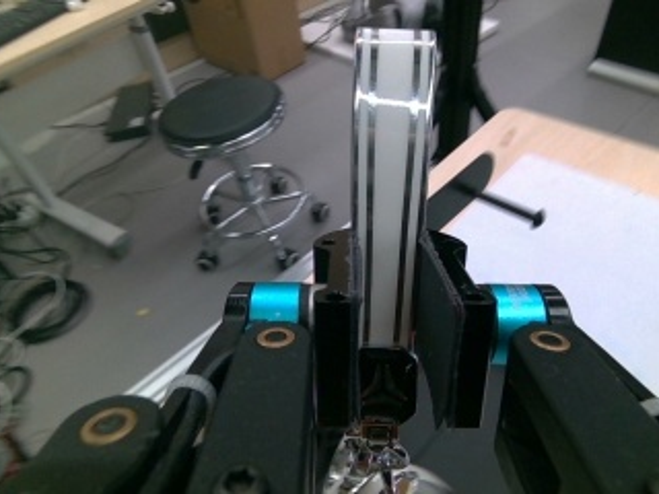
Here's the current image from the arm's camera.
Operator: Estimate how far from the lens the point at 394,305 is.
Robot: Roughly 97 mm.
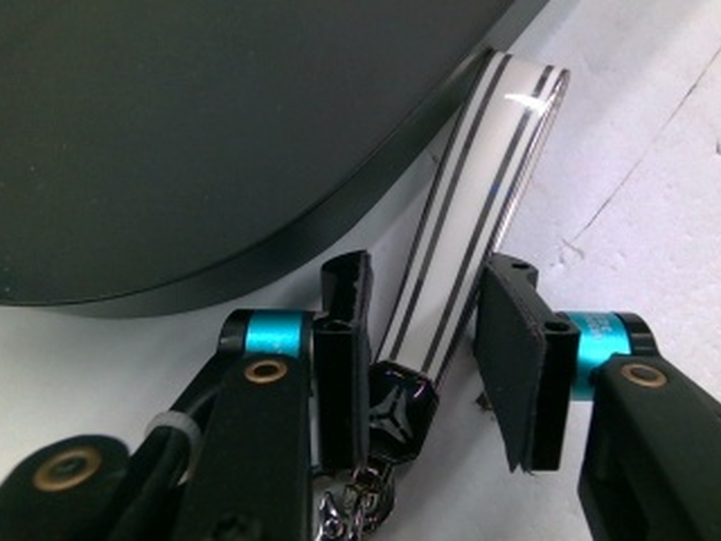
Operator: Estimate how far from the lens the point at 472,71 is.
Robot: Roughly 104 mm.
